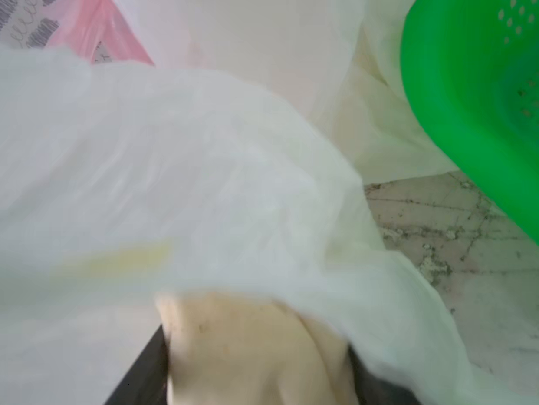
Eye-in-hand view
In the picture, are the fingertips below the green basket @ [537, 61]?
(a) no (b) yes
(b)
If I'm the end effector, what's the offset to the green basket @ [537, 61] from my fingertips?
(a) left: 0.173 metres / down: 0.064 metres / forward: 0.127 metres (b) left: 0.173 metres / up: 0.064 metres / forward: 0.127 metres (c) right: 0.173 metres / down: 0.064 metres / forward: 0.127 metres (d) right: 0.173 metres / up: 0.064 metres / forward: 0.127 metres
(d)
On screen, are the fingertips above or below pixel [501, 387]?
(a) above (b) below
(a)
